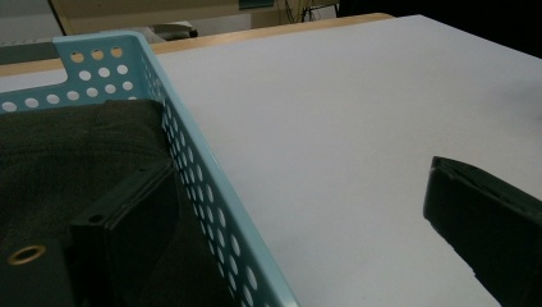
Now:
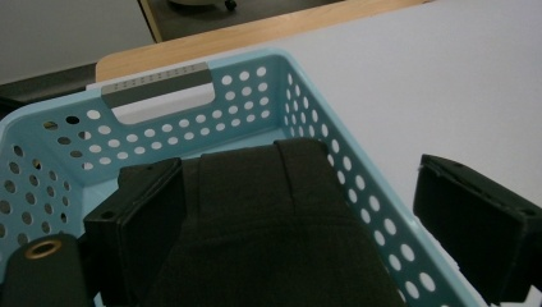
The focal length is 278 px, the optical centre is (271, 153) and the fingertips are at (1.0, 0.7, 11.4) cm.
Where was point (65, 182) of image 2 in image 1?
out of view
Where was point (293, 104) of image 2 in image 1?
[150, 87]
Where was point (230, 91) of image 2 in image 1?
[84, 71]
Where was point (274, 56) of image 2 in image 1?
[128, 37]
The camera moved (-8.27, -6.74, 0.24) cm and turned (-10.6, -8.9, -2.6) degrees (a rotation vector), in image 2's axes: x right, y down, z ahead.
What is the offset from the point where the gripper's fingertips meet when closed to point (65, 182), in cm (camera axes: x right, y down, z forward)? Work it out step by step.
Same point in image 1: out of view, so can't triangulate
Depth ≈ 22.5 cm
Right of the camera = (x − centre x) × depth ÷ focal length = (65 − 271) × 22.5 ÷ 278 = -16.7 cm
Down from the camera = (y − centre y) × depth ÷ focal length = (182 − 153) × 22.5 ÷ 278 = 2.3 cm
Offset = (right, down, depth) − fingertips = (-16.7, 2.3, 22.5) − (1.0, 0.7, 11.4) = (-17.7, 1.6, 11.1) cm
Between the fingers? no
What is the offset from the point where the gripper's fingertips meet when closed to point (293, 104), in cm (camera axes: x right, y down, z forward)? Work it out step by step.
Same point in image 1: (150, 87)
Lens distortion: small
Without the rotation = (150, 87) rotated by (10.6, 8.9, 2.6) degrees = (197, 30)
Shift in x = 197 − 293 = -96 px
Pixels from centre = 197 − 271 = -74 px
Depth = (focal length × move right − pixels from centre × move ahead) ÷ shift = (278 × (-8.27) − (-74) × 0.24) ÷ (-96) = (-2299.06 − (-17.76)) ÷ (-96) = -2281.3 ÷ (-96) = 23.8 cm
Right of the camera = (x − centre x) × depth ÷ focal length = (293 − 271) × 23.8 ÷ 278 = 1.9 cm
Down from the camera = (y − centre y) × depth ÷ focal length = (104 − 153) × 23.8 ÷ 278 = -4.2 cm
Offset = (right, down, depth) − fingertips = (1.9, -4.2, 23.8) − (1.0, 0.7, 11.4) = (0.9, -4.9, 12.4) cm
Between the fingers? no
